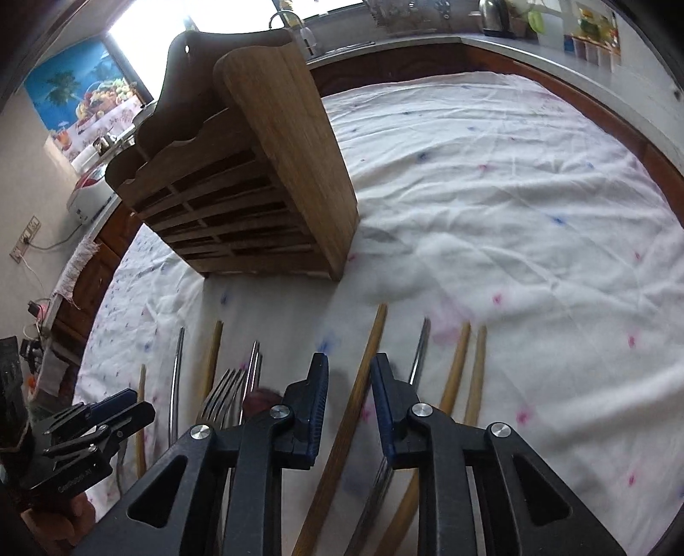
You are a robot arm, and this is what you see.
Prompt: How far is the darker wooden chopstick at <363, 376> from me, looking through this camera?
A: 19.1 cm B: 8.5 cm C: 12.8 cm D: 28.6 cm
Response: C

Prompt: How far is point <490, 187> from me, looking through this camera?
A: 30.2 cm B: 16.4 cm C: 9.0 cm
Response: B

Prompt: How far is point <391, 408> from me, looking through this camera?
A: 11.9 cm B: 7.9 cm C: 27.0 cm D: 17.9 cm
Response: B

Prompt: How far is point <263, 191> from me, looking through this camera?
A: 11.3 cm B: 8.0 cm
Response: A

Prompt: How far is point <261, 238> from me, looking through this camera?
A: 14.7 cm B: 31.9 cm C: 149.6 cm D: 69.0 cm
Response: A

